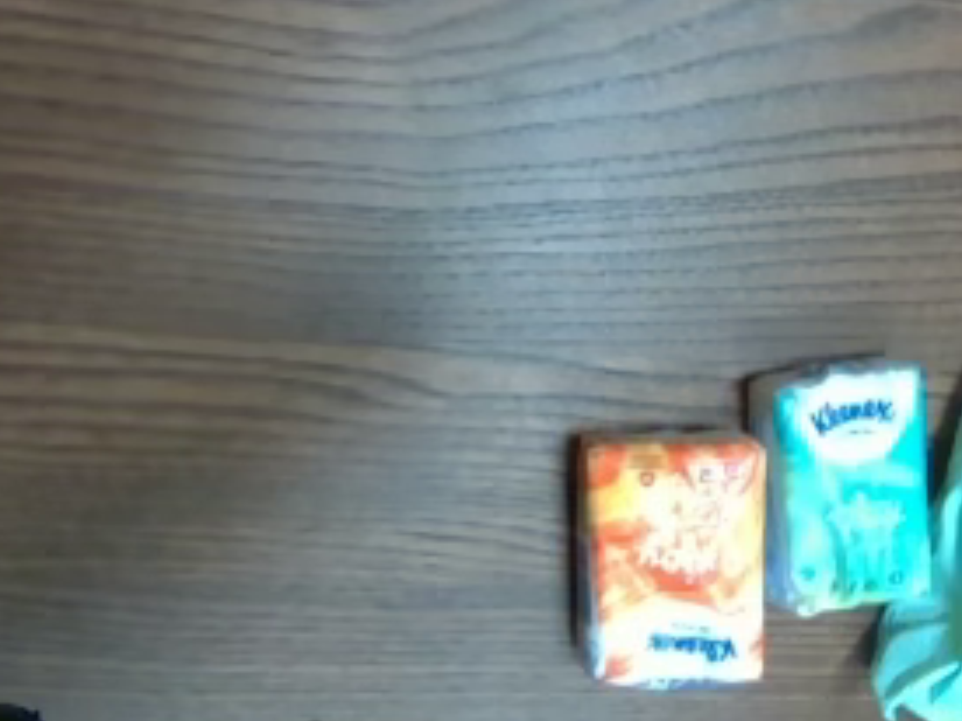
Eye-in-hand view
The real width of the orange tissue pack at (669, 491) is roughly 5.3 cm.
